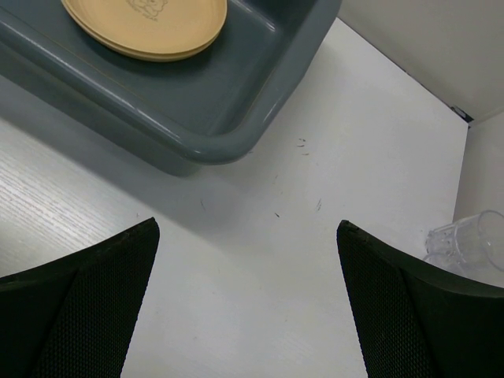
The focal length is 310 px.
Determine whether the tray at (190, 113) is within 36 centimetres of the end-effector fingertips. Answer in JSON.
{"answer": true}
